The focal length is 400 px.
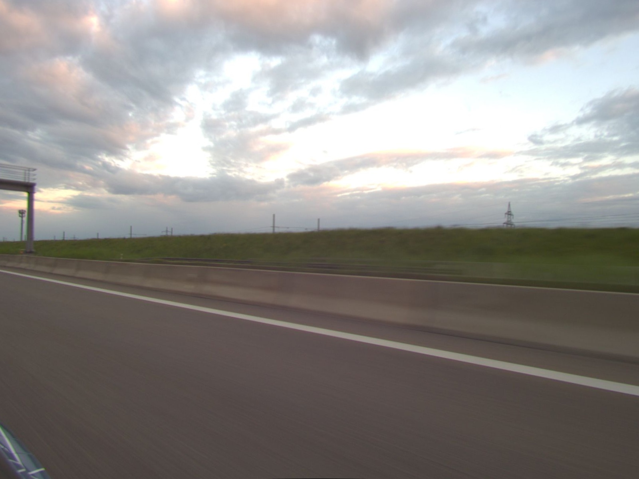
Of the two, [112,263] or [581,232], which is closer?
[112,263]

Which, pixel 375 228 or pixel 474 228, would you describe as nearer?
pixel 474 228

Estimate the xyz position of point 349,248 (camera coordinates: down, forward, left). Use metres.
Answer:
(0.78, 37.26, -2.82)

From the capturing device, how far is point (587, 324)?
532 cm

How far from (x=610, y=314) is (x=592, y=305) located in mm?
216

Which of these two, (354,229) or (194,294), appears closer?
(194,294)

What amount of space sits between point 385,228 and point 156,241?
143 ft

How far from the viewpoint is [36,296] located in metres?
12.1

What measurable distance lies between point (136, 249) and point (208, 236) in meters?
16.7

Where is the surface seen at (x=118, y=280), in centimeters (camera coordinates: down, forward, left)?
(149, 1512, 760)

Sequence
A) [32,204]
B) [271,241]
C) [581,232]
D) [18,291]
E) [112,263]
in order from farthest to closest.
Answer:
[271,241]
[32,204]
[581,232]
[112,263]
[18,291]

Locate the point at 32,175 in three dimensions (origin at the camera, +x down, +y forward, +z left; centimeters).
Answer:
(-432, 2787, 2004)

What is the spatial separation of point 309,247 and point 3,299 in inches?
1212

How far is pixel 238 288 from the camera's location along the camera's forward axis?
33.9 ft

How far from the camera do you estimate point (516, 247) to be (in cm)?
2751

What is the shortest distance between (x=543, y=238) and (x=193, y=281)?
24772mm

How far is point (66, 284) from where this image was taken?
15669 mm

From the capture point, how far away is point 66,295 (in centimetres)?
1249

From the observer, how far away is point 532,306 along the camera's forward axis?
5777mm

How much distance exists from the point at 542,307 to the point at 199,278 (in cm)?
890

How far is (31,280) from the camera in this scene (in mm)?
17613

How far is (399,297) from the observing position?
7226 millimetres

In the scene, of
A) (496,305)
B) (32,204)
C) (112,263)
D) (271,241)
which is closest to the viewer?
(496,305)
